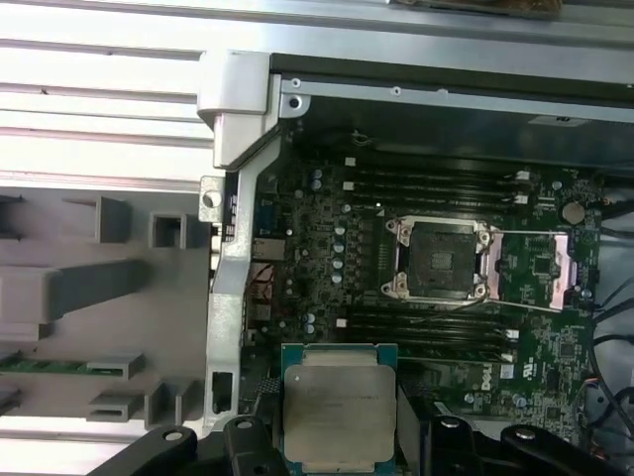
Seen from the camera, the black socket at x=438, y=260 lies at a depth of 0.345 m.
Looking at the green memory stick at x=39, y=365 and the cpu at x=339, y=412, the camera sits closer to the cpu.
Along the optical axis, the spot at x=600, y=365 is offset behind the spot at x=630, y=104 by 0.169 m.
From the viewpoint of this photo, the spot at x=106, y=326 is 0.355 m away.
Of the spot at x=62, y=129 and the spot at x=329, y=104, the more remote from the camera is the spot at x=62, y=129.
Along the depth axis, the spot at x=39, y=120 lies beyond the spot at x=215, y=460 by 0.257 m.
